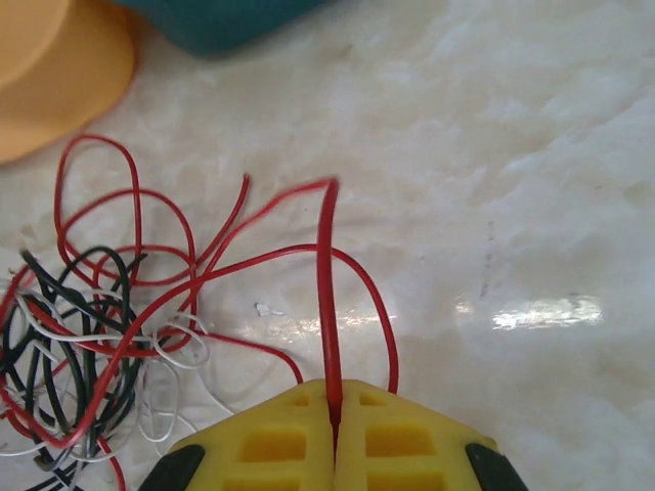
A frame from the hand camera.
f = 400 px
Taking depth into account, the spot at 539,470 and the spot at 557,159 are 15 centimeters apart.
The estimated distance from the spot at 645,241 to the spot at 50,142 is 35 centimeters.
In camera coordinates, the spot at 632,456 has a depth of 17 centimeters.
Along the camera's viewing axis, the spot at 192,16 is 20 centimeters out.
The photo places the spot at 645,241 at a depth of 18 centimeters.
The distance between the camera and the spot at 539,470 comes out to 18 centimeters.
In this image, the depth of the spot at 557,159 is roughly 20 centimeters.
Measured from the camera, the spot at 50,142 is 27 centimeters away.
